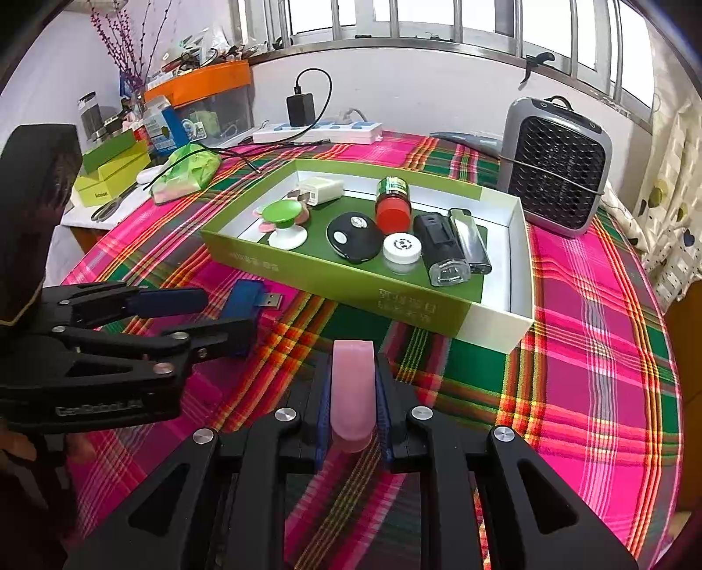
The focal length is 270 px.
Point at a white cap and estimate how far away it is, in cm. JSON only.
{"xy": [400, 248], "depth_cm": 17.9}
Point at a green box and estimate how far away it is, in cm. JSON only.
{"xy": [491, 313], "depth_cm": 12.4}
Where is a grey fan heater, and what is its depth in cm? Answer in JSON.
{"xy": [554, 161], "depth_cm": 17.2}
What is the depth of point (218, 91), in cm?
43.7
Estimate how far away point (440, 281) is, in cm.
17.5
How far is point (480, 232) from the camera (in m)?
0.218
